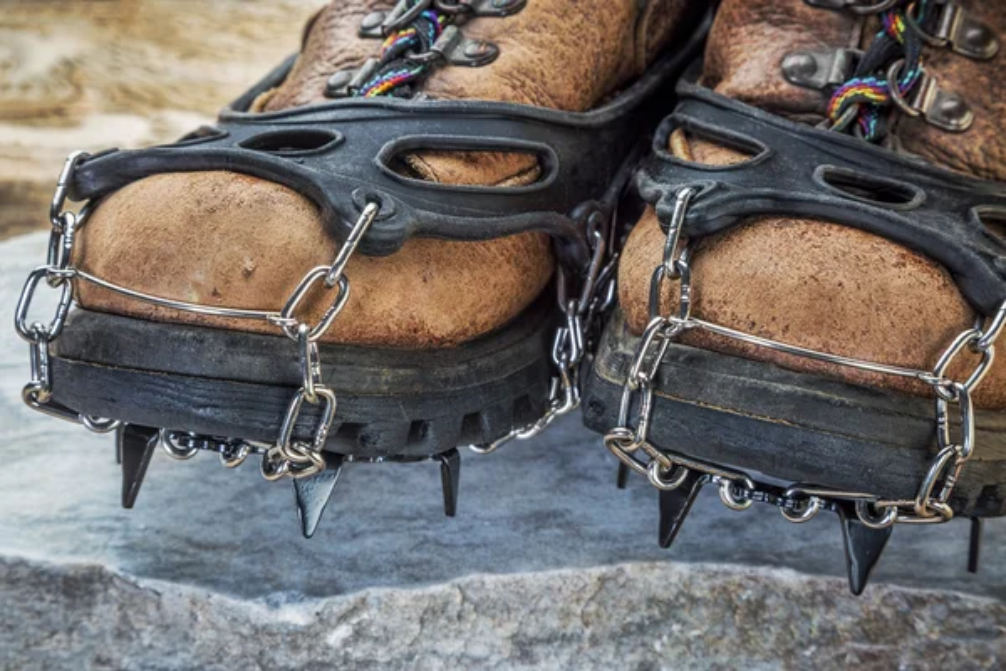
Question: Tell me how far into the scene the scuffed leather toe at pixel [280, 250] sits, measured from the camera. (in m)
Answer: 0.407

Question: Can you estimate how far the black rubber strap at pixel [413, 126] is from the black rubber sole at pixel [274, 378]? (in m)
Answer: 0.071

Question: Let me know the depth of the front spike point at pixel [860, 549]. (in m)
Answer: 0.409

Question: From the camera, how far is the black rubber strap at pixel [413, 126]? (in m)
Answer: 0.438

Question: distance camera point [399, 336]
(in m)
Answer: 0.422

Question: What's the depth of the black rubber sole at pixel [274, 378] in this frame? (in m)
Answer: 0.404

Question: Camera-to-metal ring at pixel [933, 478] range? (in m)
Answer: 0.386

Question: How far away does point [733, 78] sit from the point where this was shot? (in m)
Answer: 0.459

